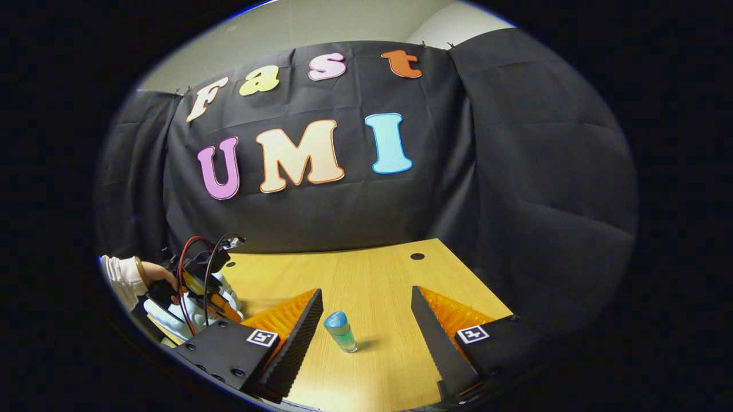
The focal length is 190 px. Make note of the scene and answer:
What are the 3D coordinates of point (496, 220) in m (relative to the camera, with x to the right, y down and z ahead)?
(0.612, 0.038, 0.707)

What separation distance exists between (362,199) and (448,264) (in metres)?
0.443

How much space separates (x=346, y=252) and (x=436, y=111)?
2.826ft

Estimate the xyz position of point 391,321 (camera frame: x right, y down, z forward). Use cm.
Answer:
(6.4, 30.4, 37.9)

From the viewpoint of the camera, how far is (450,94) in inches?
26.96

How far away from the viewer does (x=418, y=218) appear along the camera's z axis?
0.797m

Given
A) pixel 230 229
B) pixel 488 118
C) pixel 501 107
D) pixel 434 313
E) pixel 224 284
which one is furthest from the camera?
pixel 230 229

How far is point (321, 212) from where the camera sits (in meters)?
0.763

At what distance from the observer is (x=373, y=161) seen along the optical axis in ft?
2.402

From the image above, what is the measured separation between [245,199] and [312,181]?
346 millimetres

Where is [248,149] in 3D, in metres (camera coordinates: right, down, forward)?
(-0.540, -0.329, 0.672)

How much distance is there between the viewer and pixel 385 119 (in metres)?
0.698

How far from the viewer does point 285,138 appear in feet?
2.249

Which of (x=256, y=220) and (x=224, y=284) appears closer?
(x=224, y=284)

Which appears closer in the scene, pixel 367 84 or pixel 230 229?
pixel 367 84

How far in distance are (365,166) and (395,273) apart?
48.4cm

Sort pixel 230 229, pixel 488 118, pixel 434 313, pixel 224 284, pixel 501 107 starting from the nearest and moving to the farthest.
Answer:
pixel 434 313 < pixel 224 284 < pixel 501 107 < pixel 488 118 < pixel 230 229

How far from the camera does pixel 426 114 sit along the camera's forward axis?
27.91 inches

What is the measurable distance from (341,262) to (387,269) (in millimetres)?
195

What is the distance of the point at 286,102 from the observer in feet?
2.133

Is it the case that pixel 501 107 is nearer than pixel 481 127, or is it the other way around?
pixel 501 107

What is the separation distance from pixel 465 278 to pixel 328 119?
2.826 feet

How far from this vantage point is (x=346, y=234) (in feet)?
2.616
